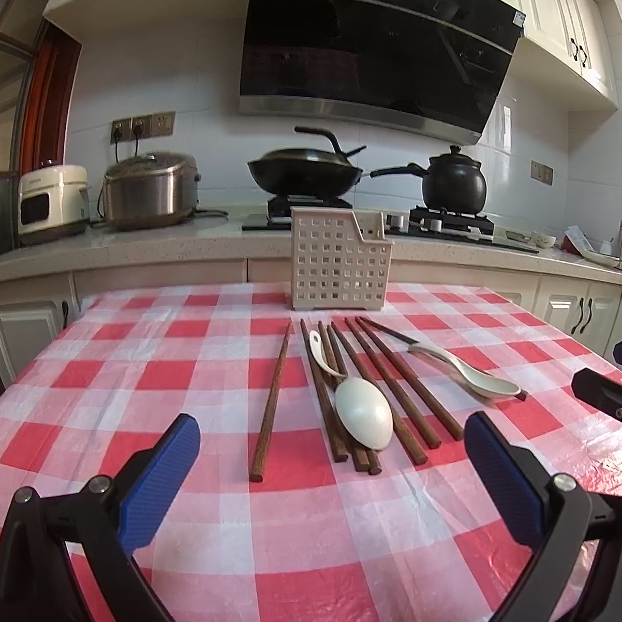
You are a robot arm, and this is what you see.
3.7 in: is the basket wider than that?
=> yes
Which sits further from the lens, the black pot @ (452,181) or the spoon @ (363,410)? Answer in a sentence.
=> Out of the spoon @ (363,410) and the black pot @ (452,181), the one further from the camera is the black pot.
